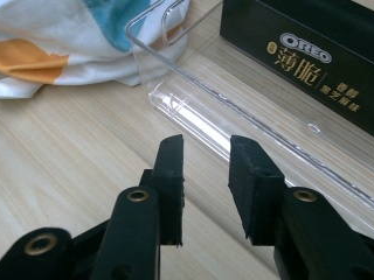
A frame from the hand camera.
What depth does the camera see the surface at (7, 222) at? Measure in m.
0.182m

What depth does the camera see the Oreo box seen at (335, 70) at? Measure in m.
0.186m

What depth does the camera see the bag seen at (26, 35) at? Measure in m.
0.197m

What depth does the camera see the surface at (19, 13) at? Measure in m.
0.174m

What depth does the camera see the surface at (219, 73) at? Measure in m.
0.236m

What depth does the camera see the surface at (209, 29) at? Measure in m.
0.262m

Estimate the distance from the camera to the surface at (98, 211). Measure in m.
0.184m

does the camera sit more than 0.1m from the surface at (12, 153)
Yes

